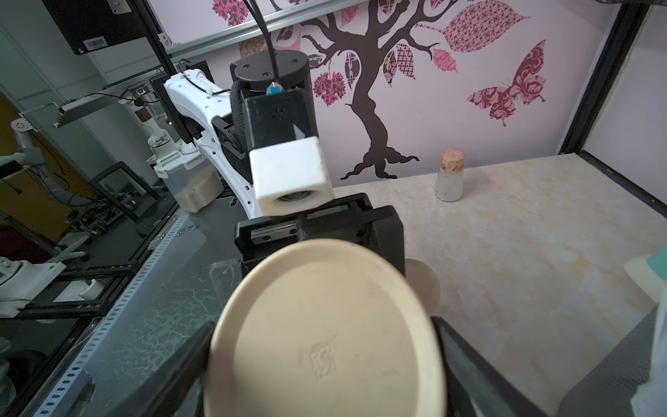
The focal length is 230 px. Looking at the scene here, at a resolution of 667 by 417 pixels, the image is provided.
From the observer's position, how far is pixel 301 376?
0.242 ft

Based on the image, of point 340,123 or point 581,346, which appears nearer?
point 581,346

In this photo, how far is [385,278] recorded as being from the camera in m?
0.082

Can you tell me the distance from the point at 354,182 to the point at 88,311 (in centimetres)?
79.9

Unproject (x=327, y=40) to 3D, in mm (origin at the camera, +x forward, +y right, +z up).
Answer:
(564, 6, 360)

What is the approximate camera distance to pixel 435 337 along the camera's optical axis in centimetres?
7.4

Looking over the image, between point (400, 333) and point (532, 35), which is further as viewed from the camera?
point (532, 35)

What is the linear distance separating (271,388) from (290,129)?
3.40 inches

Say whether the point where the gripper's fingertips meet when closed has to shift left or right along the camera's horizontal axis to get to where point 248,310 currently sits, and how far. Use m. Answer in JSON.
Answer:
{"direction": "left", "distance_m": 0.027}

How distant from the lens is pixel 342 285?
8.3 cm

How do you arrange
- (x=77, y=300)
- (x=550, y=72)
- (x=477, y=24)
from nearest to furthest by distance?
1. (x=477, y=24)
2. (x=550, y=72)
3. (x=77, y=300)

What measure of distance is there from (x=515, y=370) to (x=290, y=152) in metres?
0.451

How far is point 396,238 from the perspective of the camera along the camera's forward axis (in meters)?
0.157

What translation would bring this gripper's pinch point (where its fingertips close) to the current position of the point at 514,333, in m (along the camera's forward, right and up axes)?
(0.274, 0.300, -0.145)

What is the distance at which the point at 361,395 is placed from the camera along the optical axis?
0.233 ft

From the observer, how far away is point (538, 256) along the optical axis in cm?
44.7

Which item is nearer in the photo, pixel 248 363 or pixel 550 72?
pixel 248 363

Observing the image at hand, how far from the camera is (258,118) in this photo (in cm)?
10.0

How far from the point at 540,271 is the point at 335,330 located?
530 millimetres

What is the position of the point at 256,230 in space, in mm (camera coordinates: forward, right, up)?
(169, -50, -20)

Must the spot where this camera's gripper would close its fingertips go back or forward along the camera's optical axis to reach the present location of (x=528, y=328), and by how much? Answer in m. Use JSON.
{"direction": "forward", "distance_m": 0.275}

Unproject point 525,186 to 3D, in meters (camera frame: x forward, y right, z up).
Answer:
(0.576, 0.495, 0.032)

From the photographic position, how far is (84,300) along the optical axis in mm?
616

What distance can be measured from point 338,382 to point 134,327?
2.218ft

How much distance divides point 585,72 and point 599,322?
537 mm

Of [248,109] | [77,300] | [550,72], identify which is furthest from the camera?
[77,300]

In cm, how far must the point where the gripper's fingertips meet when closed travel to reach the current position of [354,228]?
7.7
